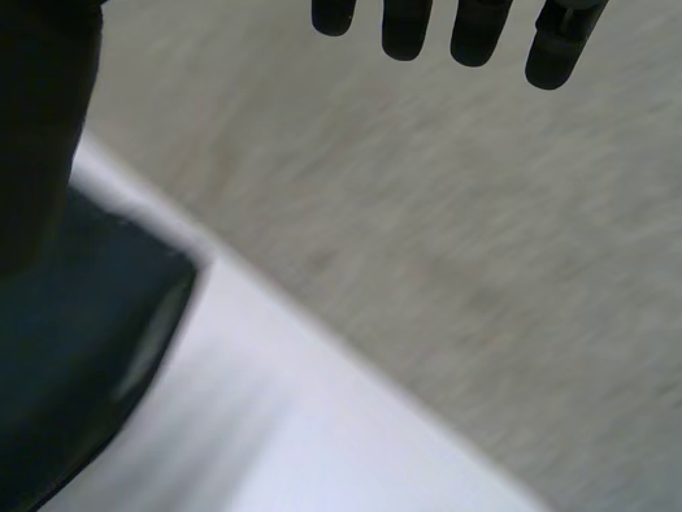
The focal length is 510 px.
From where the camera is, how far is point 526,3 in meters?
0.566

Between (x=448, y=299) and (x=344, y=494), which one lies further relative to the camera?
(x=448, y=299)

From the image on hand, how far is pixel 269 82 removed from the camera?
0.635 m

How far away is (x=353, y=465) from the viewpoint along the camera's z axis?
519 mm

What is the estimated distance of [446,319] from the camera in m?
0.650

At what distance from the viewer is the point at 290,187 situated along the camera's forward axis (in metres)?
0.655

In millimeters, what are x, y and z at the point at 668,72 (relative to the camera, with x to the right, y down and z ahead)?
(347, -195, 553)

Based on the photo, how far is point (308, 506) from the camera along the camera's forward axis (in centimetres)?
45.7

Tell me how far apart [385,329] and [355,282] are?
72 millimetres

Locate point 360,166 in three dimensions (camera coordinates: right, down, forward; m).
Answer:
(0.024, -0.110, 0.634)

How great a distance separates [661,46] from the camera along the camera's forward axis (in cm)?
54.9

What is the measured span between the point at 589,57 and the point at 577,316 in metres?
0.293

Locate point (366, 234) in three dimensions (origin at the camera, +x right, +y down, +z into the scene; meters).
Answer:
(0.032, -0.027, 0.648)

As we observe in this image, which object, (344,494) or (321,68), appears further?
(321,68)

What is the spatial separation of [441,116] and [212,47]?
30.3 centimetres

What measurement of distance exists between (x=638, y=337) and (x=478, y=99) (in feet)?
1.087

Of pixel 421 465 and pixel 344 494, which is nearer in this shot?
pixel 344 494

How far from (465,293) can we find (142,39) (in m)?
0.533

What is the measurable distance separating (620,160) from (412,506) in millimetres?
434

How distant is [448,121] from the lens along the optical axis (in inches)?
23.80

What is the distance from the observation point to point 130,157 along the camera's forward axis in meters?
0.686
